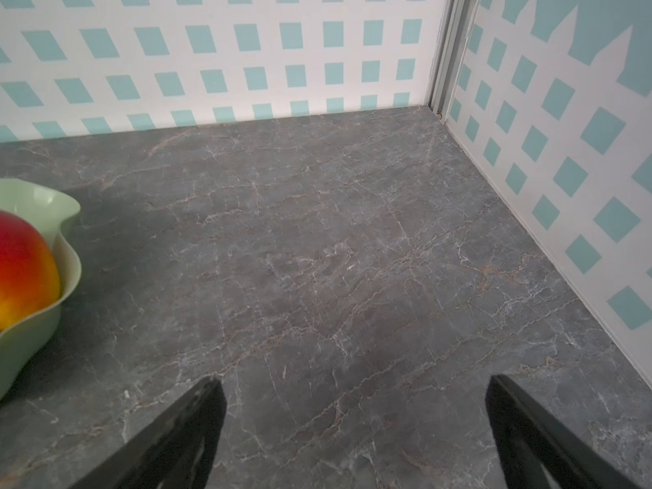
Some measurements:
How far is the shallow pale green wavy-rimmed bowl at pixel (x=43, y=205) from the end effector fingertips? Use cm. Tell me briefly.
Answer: approx 29.7 cm
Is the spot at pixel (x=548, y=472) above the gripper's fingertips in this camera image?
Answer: no
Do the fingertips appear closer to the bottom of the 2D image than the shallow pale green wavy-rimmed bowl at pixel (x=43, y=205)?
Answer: yes
